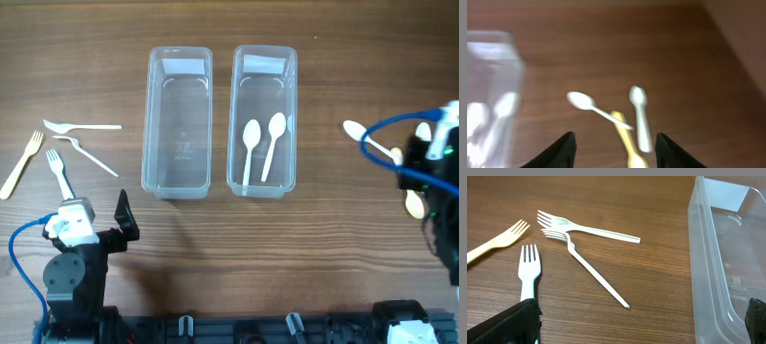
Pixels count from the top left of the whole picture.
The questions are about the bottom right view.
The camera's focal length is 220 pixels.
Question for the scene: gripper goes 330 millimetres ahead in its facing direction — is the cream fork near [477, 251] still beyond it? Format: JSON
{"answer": false}
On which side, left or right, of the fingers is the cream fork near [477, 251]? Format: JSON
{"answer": "left"}
